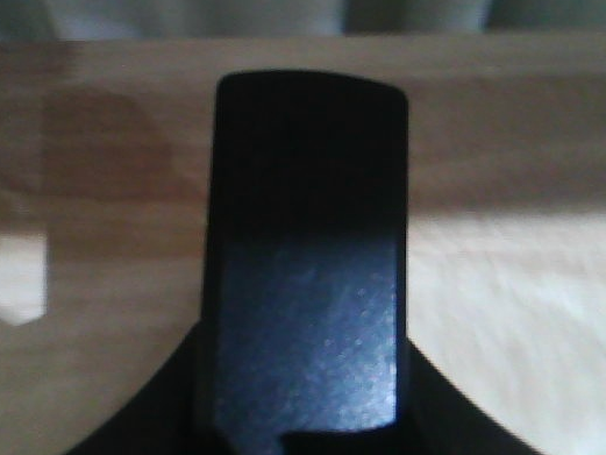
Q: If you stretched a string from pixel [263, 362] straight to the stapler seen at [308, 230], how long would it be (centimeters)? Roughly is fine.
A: 2 cm
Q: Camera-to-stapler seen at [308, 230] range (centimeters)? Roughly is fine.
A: 9 cm
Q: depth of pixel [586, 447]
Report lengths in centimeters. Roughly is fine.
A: 16 cm
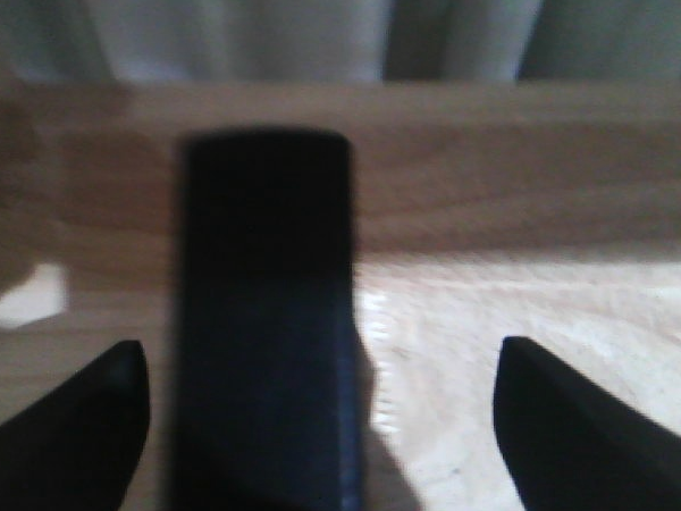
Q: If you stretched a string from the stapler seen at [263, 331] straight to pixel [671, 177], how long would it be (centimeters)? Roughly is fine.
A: 19 cm
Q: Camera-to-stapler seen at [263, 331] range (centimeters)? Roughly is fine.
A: 12 cm
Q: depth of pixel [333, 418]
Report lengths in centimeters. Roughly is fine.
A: 12 cm
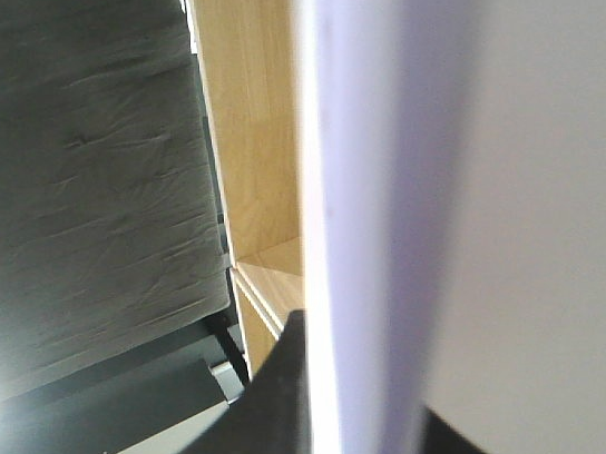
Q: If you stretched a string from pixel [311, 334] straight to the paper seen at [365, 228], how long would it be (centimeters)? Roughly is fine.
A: 2 cm
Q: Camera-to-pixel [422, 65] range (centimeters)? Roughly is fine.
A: 9 cm
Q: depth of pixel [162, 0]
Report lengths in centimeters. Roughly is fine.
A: 85 cm
